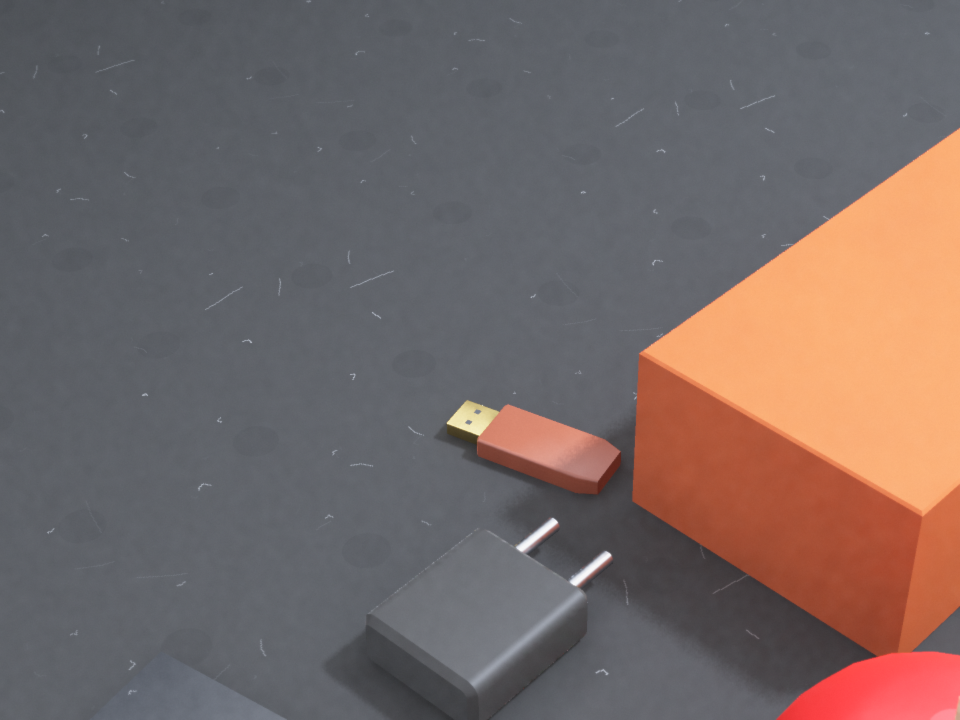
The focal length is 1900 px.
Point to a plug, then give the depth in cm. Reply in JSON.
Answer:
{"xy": [481, 622], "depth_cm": 48.1}

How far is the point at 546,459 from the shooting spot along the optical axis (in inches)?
21.39

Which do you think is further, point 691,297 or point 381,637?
point 691,297

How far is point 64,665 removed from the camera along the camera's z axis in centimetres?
49.6

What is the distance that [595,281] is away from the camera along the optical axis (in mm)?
619

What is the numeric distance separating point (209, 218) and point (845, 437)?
0.864 ft

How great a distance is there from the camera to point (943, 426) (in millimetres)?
478

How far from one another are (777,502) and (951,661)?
3.91 inches

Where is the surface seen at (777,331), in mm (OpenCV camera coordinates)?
(80, -8, 509)

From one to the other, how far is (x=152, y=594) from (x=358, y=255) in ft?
0.528

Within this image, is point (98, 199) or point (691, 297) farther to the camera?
point (98, 199)

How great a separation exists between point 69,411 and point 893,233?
0.250m

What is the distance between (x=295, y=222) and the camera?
25.51 inches

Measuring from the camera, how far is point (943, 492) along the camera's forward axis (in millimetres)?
460

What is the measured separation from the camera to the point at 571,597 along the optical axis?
48.8cm

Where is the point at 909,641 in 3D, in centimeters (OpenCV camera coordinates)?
(11.1, 7.2, 48.8)

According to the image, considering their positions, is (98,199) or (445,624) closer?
(445,624)

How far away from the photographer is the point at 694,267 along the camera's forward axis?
0.624 m
